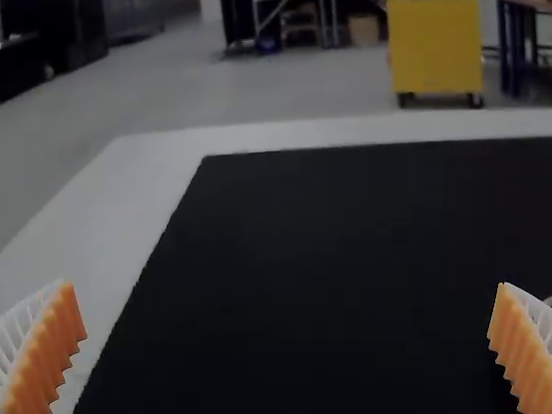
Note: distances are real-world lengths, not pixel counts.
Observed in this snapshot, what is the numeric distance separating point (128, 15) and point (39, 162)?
20.549 feet

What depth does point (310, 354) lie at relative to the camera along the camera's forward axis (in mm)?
417

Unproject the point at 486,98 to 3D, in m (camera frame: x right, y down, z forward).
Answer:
(1.673, -0.867, 4.021)

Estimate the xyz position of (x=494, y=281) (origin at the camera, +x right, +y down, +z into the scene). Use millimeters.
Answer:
(204, 70, 474)

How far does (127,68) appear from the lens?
7.195m

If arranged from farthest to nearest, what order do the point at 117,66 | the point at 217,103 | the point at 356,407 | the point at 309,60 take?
the point at 117,66 > the point at 309,60 > the point at 217,103 > the point at 356,407

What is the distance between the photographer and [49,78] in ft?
25.200

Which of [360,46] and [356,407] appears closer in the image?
[356,407]

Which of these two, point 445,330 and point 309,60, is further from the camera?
point 309,60

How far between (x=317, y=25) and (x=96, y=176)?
6468mm

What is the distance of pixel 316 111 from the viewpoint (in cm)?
399.0

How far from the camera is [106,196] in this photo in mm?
807

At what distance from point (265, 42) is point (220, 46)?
1.339m

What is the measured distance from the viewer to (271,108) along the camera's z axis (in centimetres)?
421.2

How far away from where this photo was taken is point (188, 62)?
6.836 metres

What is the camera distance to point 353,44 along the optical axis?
6.793 meters

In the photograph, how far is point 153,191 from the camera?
81.1 centimetres

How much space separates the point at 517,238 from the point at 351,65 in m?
5.231

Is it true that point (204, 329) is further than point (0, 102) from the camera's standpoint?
No

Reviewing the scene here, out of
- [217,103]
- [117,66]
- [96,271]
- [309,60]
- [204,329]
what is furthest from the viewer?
[117,66]

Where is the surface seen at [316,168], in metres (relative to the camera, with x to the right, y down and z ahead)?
(0.059, -0.055, 0.796)

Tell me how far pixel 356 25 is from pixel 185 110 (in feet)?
10.500

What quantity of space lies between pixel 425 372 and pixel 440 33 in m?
3.531
